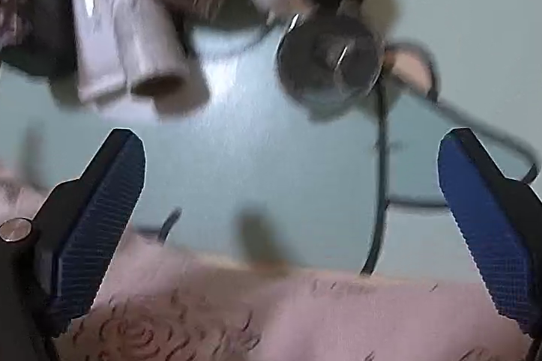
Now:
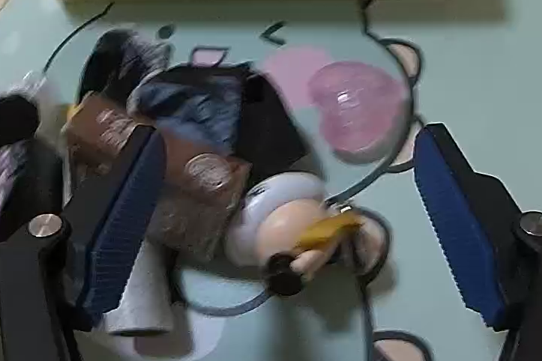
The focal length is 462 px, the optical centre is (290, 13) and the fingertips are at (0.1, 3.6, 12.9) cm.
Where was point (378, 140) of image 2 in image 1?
out of view
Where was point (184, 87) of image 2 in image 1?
out of view
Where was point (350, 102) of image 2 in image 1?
out of view
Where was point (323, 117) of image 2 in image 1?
out of view
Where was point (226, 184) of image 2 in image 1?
out of view
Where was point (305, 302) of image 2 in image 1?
[309, 28]
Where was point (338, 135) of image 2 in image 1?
out of view
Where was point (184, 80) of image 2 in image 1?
out of view
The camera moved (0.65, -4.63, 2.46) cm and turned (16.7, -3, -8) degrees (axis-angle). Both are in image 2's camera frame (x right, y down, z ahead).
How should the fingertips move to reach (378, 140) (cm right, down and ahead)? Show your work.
Same point in image 1: out of view, so can't triangulate
Depth by eye ≈ 17.5 cm
Right of the camera ≈ 3.5 cm
Down from the camera ≈ 5.0 cm
Offset = (right, down, depth) - fingertips = (3.5, 5.0, 17.5) - (0.1, 3.6, 12.9) = (3.4, 1.4, 4.6) cm
If I closed now, would that point be between the fingertips? no
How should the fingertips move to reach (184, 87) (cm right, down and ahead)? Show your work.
Same point in image 1: out of view, so can't triangulate
Depth by eye ≈ 16.4 cm
Right of the camera ≈ -3.9 cm
Down from the camera ≈ 2.7 cm
Offset = (right, down, depth) - fingertips = (-3.9, 2.7, 16.4) - (0.1, 3.6, 12.9) = (-4.0, -0.9, 3.5) cm
If I closed now, would that point be between the fingertips? no
